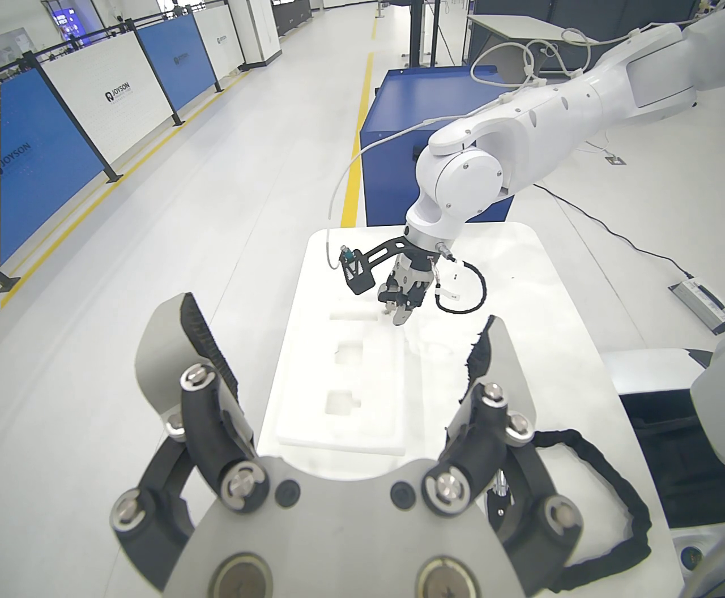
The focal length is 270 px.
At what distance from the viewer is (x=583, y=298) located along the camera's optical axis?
4.042 feet

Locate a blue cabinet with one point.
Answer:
(423, 141)

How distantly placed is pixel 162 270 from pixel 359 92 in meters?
3.209

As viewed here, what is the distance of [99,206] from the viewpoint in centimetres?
237.0

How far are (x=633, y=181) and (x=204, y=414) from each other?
277.3 cm

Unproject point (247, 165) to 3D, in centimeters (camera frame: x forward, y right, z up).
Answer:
(244.9, -90.9, 126.6)

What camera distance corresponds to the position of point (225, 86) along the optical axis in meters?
4.451

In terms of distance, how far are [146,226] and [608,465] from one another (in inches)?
106.05

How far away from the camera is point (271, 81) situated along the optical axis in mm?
4184

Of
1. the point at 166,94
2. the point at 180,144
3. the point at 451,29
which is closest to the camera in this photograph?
the point at 180,144

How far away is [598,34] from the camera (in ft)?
8.215

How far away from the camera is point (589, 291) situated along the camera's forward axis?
125.3 centimetres

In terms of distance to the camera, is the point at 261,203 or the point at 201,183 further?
the point at 201,183

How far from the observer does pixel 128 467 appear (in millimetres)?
975

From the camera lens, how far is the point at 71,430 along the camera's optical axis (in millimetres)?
1088

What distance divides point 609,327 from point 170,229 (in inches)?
105.57

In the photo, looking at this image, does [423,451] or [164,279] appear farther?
[164,279]

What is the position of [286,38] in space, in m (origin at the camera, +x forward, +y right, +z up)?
(6.026, -1.428, 6.259)
